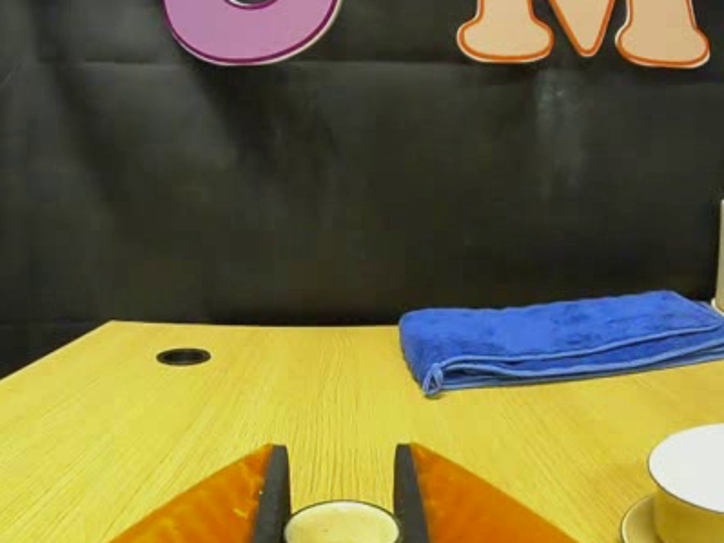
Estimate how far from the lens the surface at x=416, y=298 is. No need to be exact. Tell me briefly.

Roughly 691 millimeters from the viewpoint.

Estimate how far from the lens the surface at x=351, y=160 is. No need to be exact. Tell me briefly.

Roughly 646 millimeters from the viewpoint.

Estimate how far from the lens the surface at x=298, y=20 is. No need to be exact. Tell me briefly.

Roughly 578 millimeters from the viewpoint.

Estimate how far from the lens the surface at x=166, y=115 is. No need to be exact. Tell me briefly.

Roughly 630 millimeters from the viewpoint.

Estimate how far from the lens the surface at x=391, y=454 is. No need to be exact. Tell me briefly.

Roughly 360 millimeters from the viewpoint.

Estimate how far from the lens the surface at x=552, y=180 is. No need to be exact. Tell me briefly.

Roughly 650 millimeters from the viewpoint.

